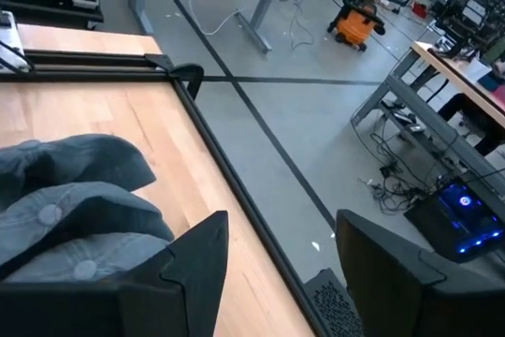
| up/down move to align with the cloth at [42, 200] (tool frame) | down by 5.7 centimeters |
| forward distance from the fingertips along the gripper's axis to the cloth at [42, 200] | 13.1 centimeters |
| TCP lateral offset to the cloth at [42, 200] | left by 18.7 centimeters |
